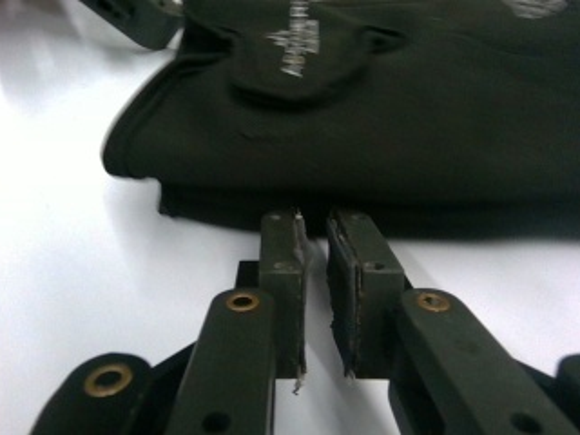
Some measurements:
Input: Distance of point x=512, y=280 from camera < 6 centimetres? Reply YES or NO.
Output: NO
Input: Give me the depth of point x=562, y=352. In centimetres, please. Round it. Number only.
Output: 11
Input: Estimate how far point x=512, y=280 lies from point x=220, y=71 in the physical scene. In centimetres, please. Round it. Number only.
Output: 11
